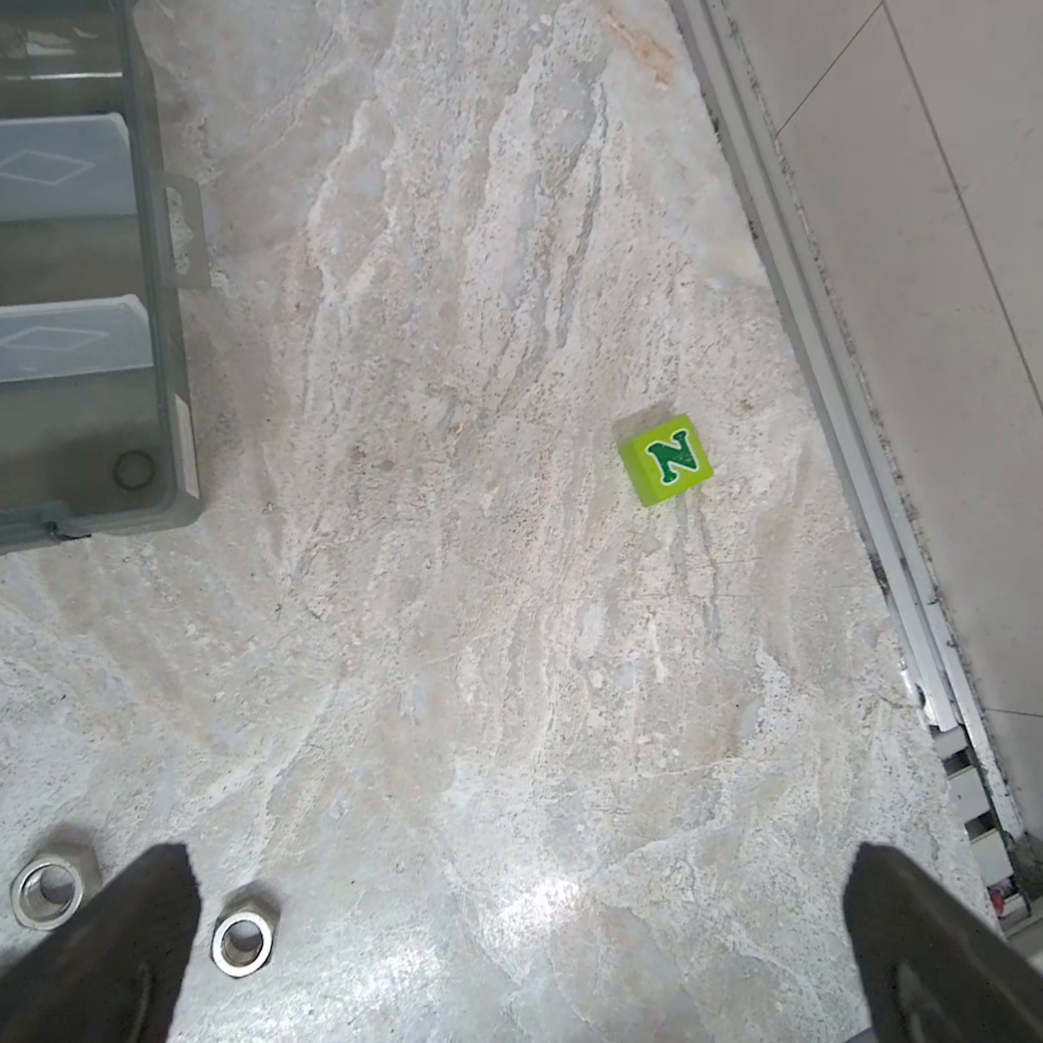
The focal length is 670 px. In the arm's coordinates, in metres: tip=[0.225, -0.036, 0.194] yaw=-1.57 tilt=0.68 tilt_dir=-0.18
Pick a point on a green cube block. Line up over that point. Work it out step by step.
Green cube block: pixel (666, 461)
Going straight down, the gripper lands at: (442, 728)
Error right in the picture ≈ 0.095 m
Error up in the picture ≈ 0.105 m
Picture right, in the arm's axes = (cos(yaw), sin(yaw)) = (cos(-1.57), sin(-1.57)) = (0.001, -1.000)
Picture up, in the arm's axes = (-sin(yaw), cos(yaw)) = (1.000, 0.001)
Move = error right × picture right + error up × picture up = 0.095 × (0.001, -1.000) + 0.105 × (1.000, 0.001) = (0.105, -0.095) m
Goal = tip + move = (0.225, -0.036) + (0.105, -0.095) = (0.330, -0.131) m
Length of the move = √(0.105² + (-0.095)²) = 0.142 m
Already lined up (within 0.02 m)? 0.142 ≥ 0.02, so no
